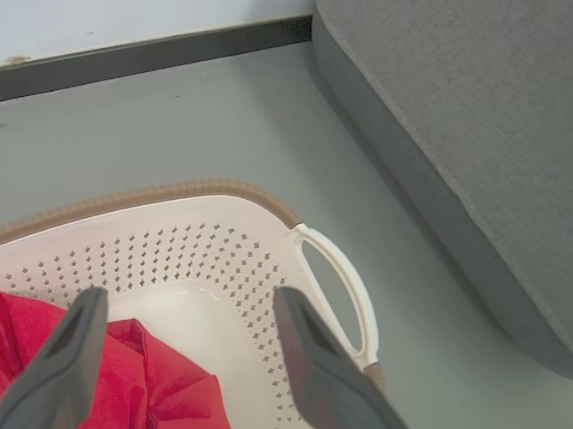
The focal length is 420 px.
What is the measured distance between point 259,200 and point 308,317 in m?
0.23

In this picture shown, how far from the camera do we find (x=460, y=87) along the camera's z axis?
1.399ft

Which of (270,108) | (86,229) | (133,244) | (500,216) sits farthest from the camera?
(270,108)

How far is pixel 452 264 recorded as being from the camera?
0.57 m

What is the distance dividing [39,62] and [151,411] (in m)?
0.39

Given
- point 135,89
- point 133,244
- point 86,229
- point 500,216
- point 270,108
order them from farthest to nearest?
point 270,108 > point 135,89 > point 500,216 > point 133,244 > point 86,229

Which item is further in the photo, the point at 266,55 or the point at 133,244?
the point at 266,55

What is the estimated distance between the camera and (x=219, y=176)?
0.50 metres

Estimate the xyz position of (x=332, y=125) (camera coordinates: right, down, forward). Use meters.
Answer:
(0.060, -0.122, 0.612)

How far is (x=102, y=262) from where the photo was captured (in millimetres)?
317

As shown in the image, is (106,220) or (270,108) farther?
(270,108)

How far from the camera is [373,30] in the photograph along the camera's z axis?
1.570 ft

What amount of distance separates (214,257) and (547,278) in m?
0.30

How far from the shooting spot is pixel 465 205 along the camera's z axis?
0.47 metres

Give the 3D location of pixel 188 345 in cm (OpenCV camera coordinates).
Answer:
(-9.1, 12.5, 38.5)

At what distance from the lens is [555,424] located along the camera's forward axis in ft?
1.72

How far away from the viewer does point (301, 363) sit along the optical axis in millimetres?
91

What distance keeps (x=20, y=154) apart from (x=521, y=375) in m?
0.63

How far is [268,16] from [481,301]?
0.46m

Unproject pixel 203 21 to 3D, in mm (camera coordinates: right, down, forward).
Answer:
(-106, -246, 538)

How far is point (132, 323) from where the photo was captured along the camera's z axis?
0.35 meters

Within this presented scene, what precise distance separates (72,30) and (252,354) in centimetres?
39.7

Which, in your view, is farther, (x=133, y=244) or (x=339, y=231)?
(x=339, y=231)
